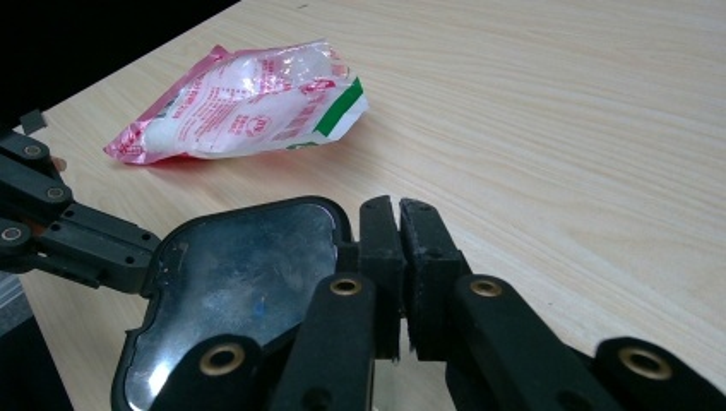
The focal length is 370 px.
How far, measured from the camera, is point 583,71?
290 millimetres

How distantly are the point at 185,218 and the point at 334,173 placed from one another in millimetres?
112

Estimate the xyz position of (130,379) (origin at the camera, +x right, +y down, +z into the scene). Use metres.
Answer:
(-0.064, 0.048, 0.102)

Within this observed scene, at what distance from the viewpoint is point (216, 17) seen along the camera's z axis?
48.6 centimetres

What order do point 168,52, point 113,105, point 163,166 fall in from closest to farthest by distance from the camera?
point 163,166
point 113,105
point 168,52

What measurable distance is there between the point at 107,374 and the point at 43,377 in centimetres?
15.1

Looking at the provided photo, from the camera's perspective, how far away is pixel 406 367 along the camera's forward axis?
17.7 cm

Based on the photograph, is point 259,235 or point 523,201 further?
point 523,201

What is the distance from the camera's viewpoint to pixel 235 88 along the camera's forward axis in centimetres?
30.0

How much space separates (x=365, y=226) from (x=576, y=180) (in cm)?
18.8

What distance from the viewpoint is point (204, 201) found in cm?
27.4

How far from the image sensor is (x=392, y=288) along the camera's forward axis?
0.08 meters

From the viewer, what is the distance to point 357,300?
2.63 inches

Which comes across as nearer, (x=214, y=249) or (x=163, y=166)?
(x=214, y=249)

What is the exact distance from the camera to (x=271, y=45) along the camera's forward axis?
410 millimetres

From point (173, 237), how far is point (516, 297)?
116mm

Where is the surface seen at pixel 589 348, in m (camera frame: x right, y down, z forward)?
(0.103, 0.065, 0.168)

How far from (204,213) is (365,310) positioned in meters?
0.23

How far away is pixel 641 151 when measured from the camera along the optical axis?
23.2 centimetres

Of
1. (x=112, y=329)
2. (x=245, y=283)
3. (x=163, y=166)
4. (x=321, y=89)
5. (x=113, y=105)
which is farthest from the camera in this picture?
(x=113, y=105)

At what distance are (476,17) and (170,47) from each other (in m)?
0.36

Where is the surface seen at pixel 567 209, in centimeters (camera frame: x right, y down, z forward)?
(11.9, 0.3, 21.5)

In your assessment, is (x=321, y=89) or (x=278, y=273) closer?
(x=278, y=273)
